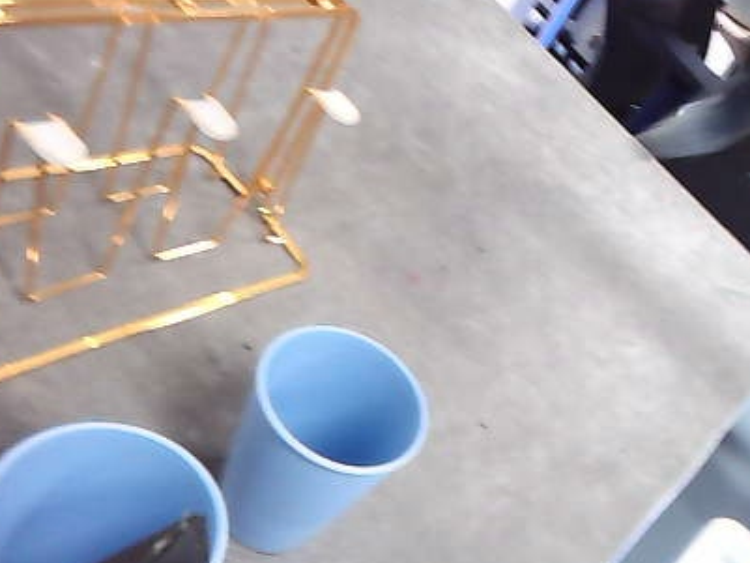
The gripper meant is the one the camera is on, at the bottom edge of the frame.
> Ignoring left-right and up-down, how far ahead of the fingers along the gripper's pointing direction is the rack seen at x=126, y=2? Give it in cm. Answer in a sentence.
The remaining forward travel before the fingers are even with the rack seen at x=126, y=2 is 31.7cm.
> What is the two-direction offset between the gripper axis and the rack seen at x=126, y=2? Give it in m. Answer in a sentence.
The in-plane displacement from the gripper axis to the rack seen at x=126, y=2 amounts to 0.171m left and 0.092m up.
